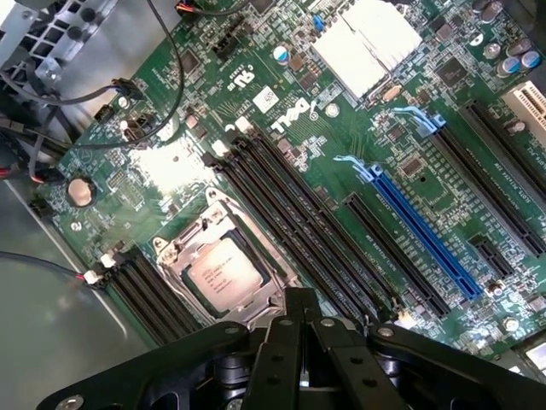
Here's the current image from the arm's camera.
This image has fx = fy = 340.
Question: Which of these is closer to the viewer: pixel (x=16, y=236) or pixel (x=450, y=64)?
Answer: pixel (x=450, y=64)

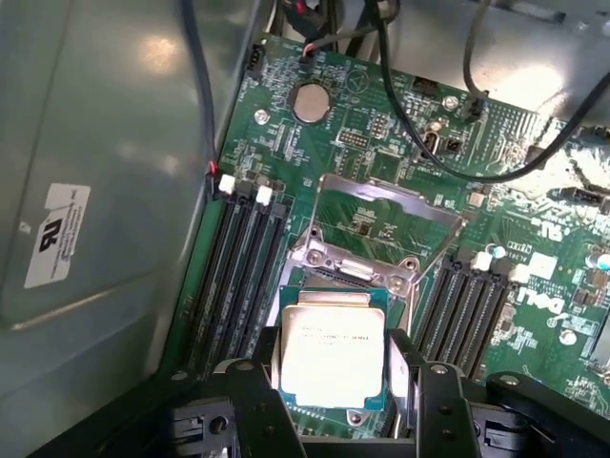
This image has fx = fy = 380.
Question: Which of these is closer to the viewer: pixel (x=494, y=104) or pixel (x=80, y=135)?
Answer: pixel (x=80, y=135)

